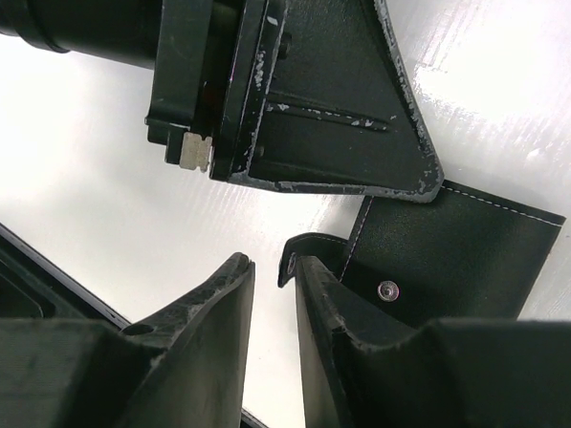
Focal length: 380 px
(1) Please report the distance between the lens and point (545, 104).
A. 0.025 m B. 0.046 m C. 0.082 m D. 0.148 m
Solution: D
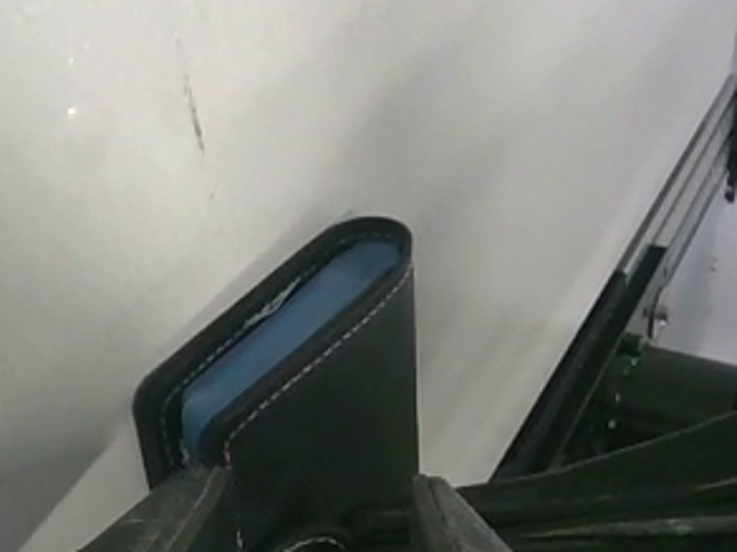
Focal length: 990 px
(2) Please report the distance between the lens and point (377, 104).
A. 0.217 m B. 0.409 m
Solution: A
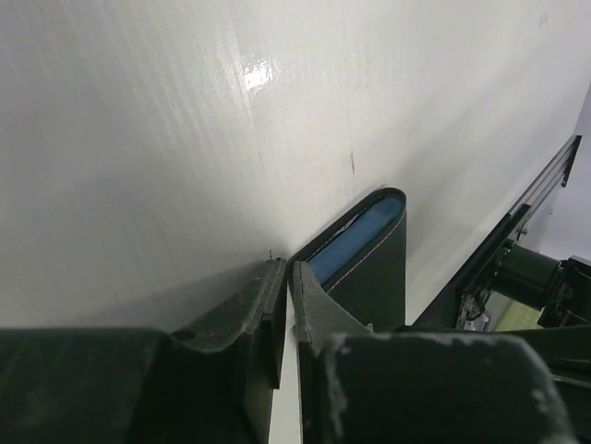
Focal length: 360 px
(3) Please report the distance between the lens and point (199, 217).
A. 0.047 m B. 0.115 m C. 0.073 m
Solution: B
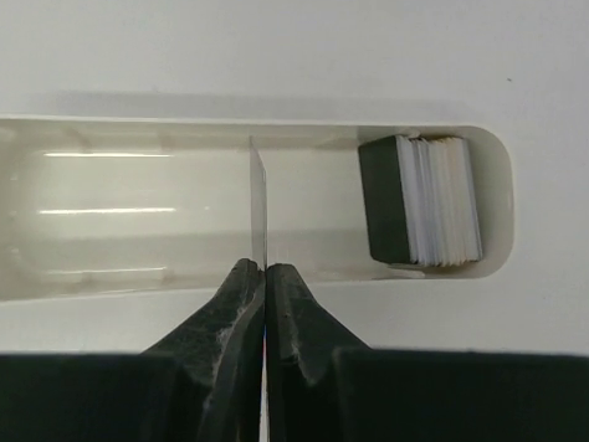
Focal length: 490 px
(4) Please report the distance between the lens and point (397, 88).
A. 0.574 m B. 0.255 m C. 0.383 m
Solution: C
